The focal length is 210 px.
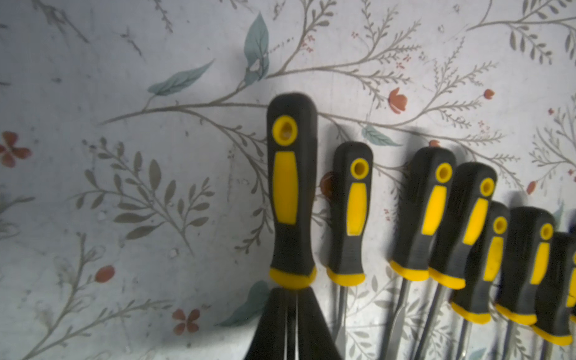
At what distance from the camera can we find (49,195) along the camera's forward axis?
8.1 cm

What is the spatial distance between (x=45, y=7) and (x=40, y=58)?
0.018 m

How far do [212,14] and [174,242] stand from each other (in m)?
0.092

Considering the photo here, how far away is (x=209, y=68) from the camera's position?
8.8cm

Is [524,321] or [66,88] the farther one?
[524,321]

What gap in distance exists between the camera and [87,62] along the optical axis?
0.080 m

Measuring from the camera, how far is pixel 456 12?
4.27 inches

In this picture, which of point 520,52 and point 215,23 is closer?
point 215,23

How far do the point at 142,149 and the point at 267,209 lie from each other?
56 millimetres

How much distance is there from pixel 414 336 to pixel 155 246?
14.0 centimetres

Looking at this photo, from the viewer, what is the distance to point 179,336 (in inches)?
3.63

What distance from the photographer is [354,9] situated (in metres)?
0.098

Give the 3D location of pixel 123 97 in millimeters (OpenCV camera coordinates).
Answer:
(-65, -31, 83)

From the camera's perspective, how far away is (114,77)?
8.2cm

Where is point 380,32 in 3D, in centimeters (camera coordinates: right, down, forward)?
(4.5, -6.7, 10.1)

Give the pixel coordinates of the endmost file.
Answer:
[285,186]

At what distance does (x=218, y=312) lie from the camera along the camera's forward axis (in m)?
0.095
